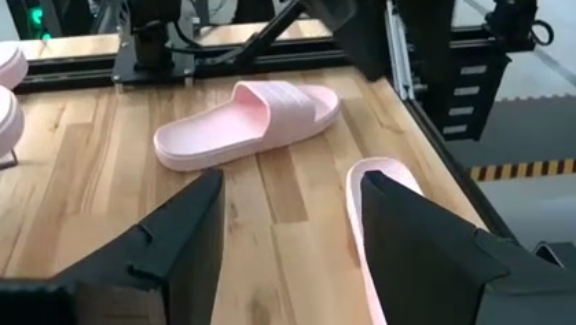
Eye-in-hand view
<question>If a robot mixed up left and right and fetched what it thought was the right one of the near-edge slide at (395,165) and the pink slide at (278,112) in this image, which would it bring, the pink slide at (278,112) or the near-edge slide at (395,165)?</question>
<answer>the pink slide</answer>
<question>Seen from the reverse side of a transparent slide of this photo, which side of the near-edge slide at (395,165) is the pink slide at (278,112) on: right or left?</question>
<answer>right</answer>
